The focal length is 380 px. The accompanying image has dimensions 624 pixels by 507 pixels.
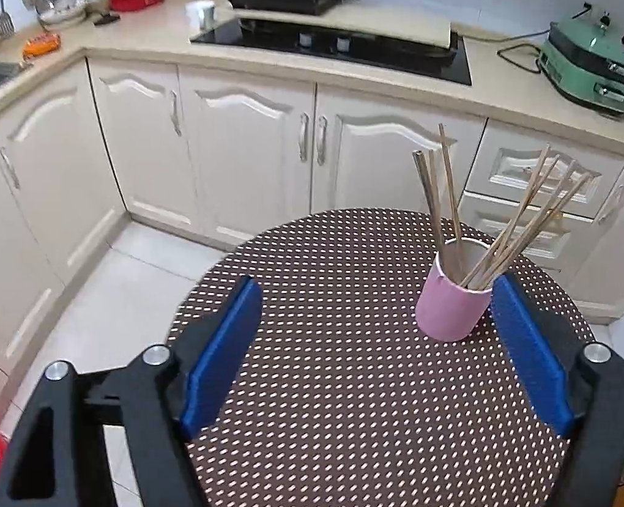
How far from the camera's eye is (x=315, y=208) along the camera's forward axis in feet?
3.62

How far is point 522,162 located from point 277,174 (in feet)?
2.16

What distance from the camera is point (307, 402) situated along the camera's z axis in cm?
39.1

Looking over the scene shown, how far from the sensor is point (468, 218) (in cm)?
95.9

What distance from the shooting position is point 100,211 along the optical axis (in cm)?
128.7

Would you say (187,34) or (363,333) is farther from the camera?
(187,34)

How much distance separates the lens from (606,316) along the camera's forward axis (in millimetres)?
1112

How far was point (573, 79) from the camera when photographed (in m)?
0.71

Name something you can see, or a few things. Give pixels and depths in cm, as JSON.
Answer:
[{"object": "pink cup", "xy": [451, 308], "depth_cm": 38.8}, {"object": "round dotted table", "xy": [350, 446], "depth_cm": 35.8}]

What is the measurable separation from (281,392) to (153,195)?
1121 mm

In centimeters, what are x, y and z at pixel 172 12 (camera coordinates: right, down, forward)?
(-55.3, -83.0, 110.3)

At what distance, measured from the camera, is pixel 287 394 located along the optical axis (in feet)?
1.30

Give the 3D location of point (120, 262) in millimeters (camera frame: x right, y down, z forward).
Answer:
(-767, 65, 1376)

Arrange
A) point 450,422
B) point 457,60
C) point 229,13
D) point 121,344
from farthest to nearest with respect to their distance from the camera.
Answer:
point 121,344, point 229,13, point 457,60, point 450,422

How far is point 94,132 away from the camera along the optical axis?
111.1cm

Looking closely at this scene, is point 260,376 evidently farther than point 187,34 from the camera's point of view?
No

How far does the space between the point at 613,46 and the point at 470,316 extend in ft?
2.81

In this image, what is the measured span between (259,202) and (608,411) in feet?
3.73
